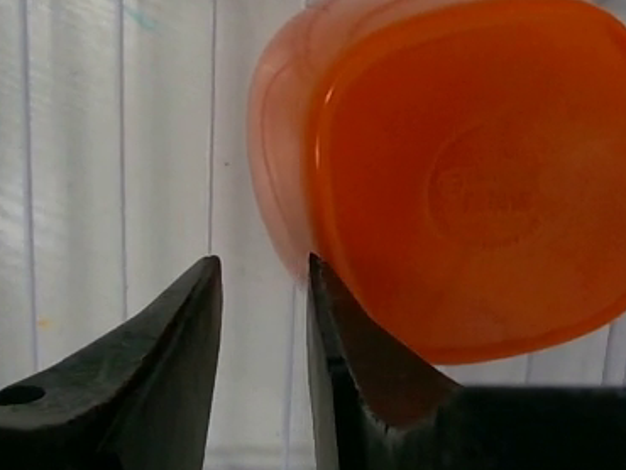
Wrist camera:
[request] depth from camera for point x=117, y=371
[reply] about 85 millimetres
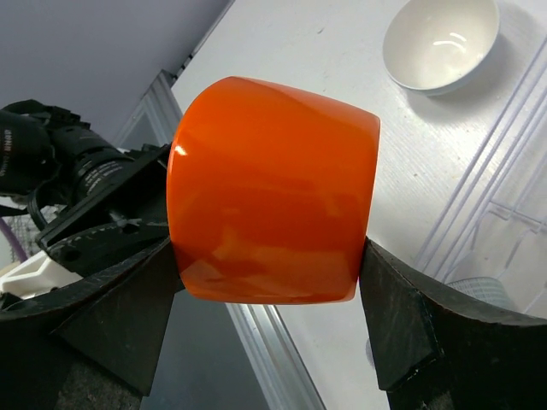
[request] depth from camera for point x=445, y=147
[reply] about 402 millimetres
